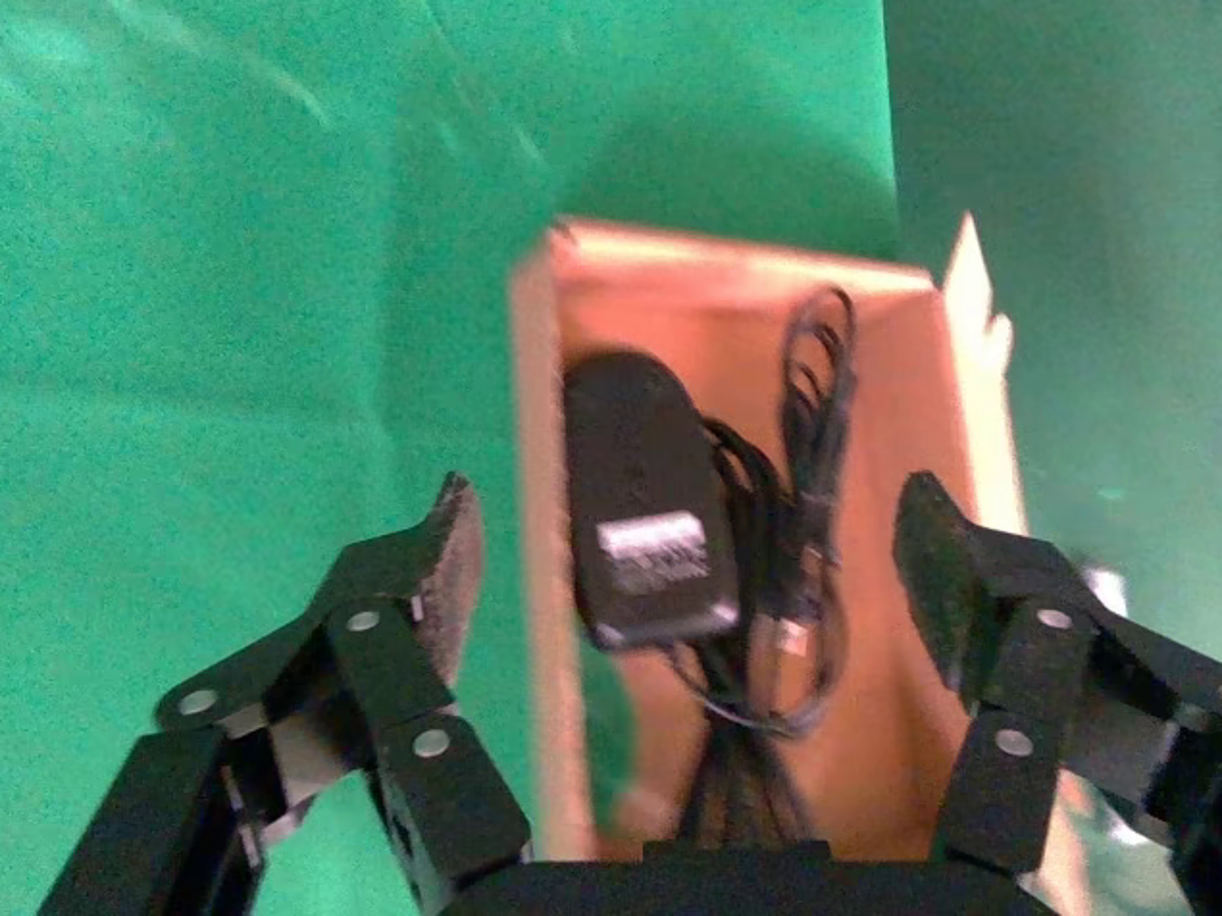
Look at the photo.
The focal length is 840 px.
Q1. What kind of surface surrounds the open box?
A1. The box is surrounded by a green surface.

Q2. What's the white label at (655, 537)'s width? Measure in centimeters. Reply in plain English.
A2. The span of the white label at (655, 537) from edge to edge is 2.7 centimetres.

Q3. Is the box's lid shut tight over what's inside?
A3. No, the box is open at the top and its contents can be seen.

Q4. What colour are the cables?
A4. The cables are black.

Q5. How long is the white label at (655, 537) at its longest point? Measure in centimeters. Reply in plain English.
A5. End to end, the white label at (655, 537) spans about 3.7 centimetres.

